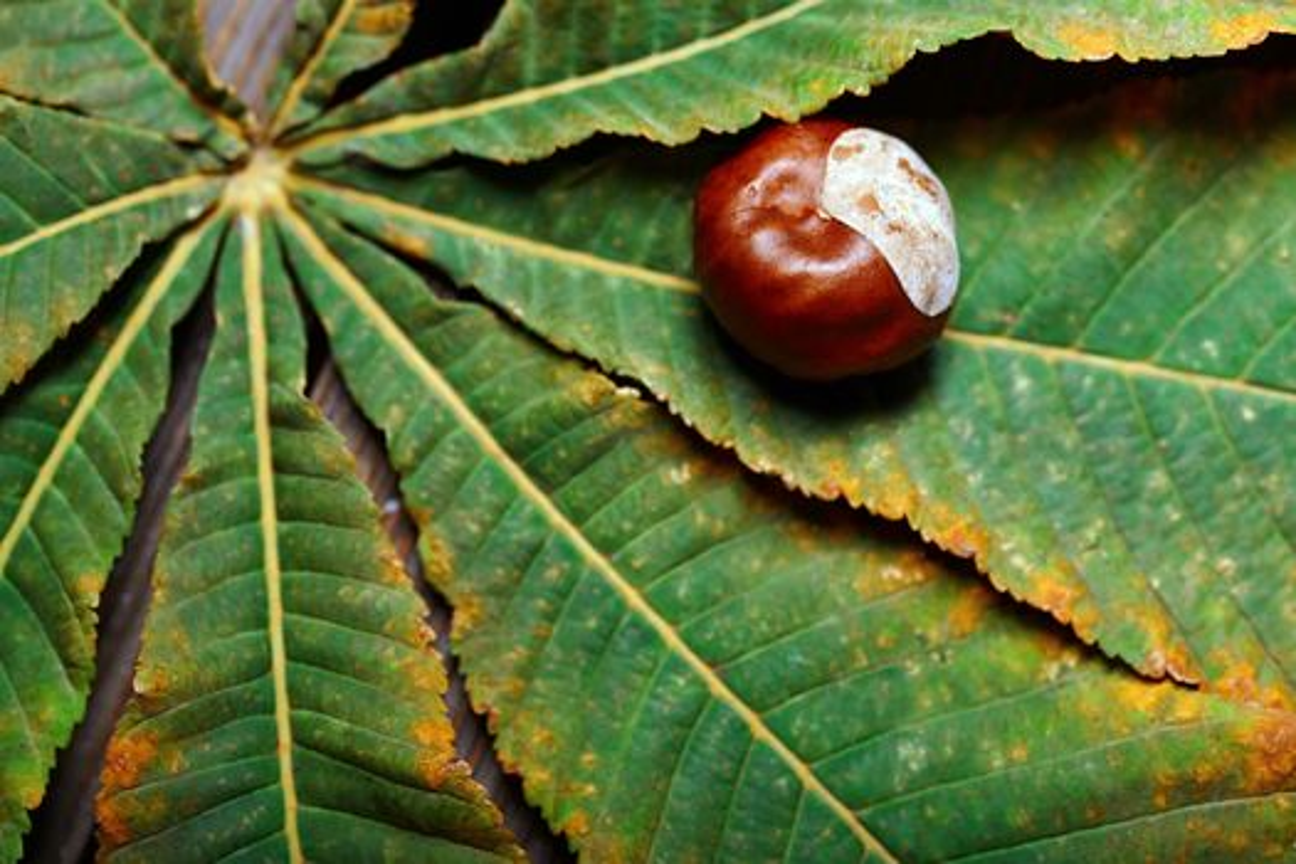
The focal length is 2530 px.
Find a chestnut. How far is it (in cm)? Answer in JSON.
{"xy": [828, 250], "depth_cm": 28.1}
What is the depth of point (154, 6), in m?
0.29
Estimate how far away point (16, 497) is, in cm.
29.0
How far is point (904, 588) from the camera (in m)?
0.29
